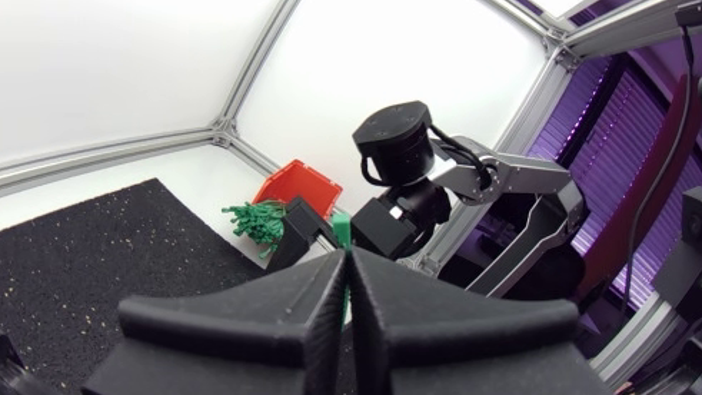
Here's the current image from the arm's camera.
### camera-to-spot at pixel (531, 289) minus camera-to-spot at pixel (515, 59)? Use a full sentence.
Relative to the spot at pixel (515, 59), the spot at pixel (531, 289) is further back by 0.586 meters.

### What is the distance between the camera and the spot at pixel (186, 248)? Use a full sentence.
In this image, the depth of the spot at pixel (186, 248) is roughly 0.501 meters.

### In this picture, how far from the camera is the spot at pixel (162, 262)? Use a full sentence.
The spot at pixel (162, 262) is at a depth of 0.440 meters.

### In this picture, how far from the camera is the spot at pixel (558, 23)? Use a full sentence.
In camera coordinates, the spot at pixel (558, 23) has a depth of 0.602 meters.

### For this image, determine the depth of the spot at pixel (472, 130). Use a full sentence.
The spot at pixel (472, 130) lies at roughly 0.801 meters from the camera.

### what is distance of the spot at pixel (599, 191) to the camera
Use a full sentence.
The spot at pixel (599, 191) sits 2.234 meters from the camera.

### In the actual world, the spot at pixel (472, 130) is how far from the spot at pixel (515, 59)? Use a full sentence.
Going straight from the spot at pixel (472, 130) to the spot at pixel (515, 59) covers 0.232 meters.

